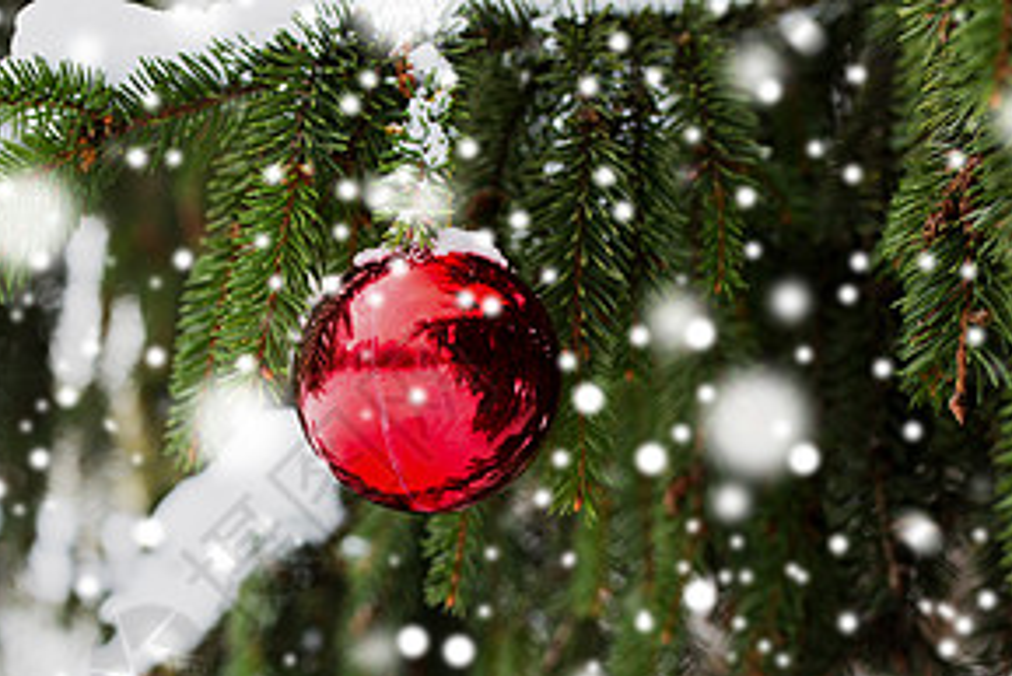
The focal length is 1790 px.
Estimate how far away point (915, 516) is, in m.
0.730
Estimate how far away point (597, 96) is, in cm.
60.1
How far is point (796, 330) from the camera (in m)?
0.731
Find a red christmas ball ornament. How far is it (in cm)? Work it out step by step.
Location: (428, 380)
Endpoints: (344, 485), (513, 274)
Size in pixels = sqrt((513 - 344)^2 + (485 - 274)^2) = 270 px
Actual size ≈ 8.0 cm
Depth = focal length * actual size / size in pixels = 1790 * 8.0 / 270 = 53.0 cm
